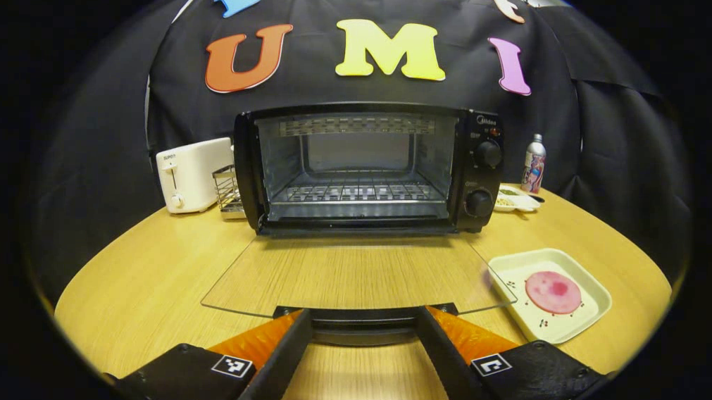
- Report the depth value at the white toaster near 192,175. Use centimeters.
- 35.5 centimeters
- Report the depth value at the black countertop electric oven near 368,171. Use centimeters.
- 46.0 centimeters
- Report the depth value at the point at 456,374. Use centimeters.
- 5.9 centimeters
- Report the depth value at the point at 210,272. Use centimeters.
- 22.1 centimeters
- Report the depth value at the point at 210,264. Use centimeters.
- 23.7 centimeters
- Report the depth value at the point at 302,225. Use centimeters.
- 27.9 centimeters
